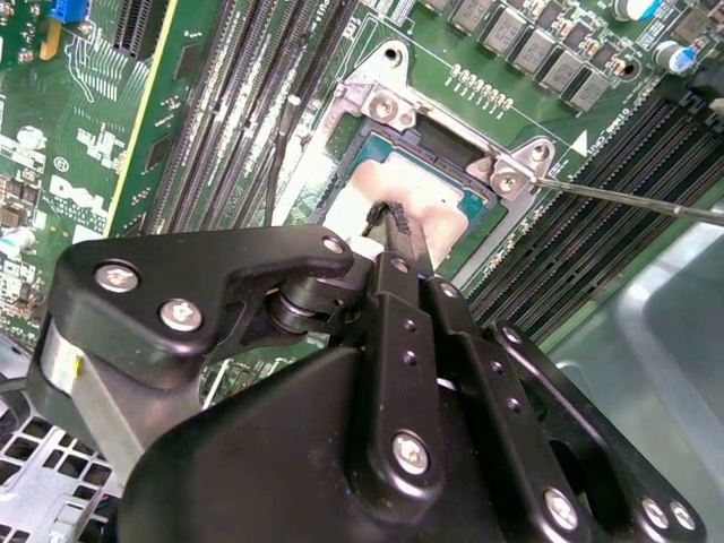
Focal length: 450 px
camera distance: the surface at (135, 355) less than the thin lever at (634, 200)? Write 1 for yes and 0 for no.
1
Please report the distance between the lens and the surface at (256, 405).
Approx. 0.067 m.
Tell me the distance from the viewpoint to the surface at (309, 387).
Approx. 0.075 m.
